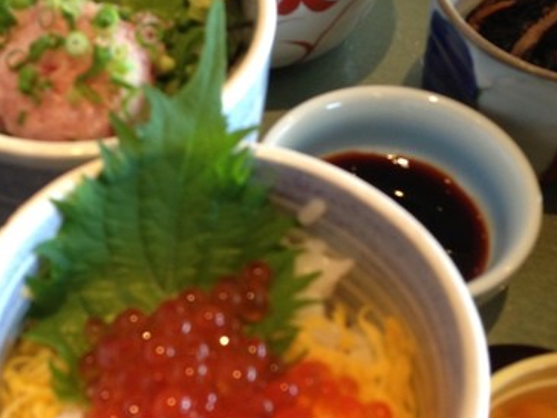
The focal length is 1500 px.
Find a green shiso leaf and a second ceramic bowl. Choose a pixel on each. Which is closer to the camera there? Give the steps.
Green shiso leaf: at (161, 219), depth ≈ 33.1 cm
Second ceramic bowl: at (438, 150), depth ≈ 40.1 cm
Comparison: 33.1 < 40.1
Closer to the camera: green shiso leaf
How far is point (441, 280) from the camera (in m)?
0.302
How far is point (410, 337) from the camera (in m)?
0.320
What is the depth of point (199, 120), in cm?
31.8
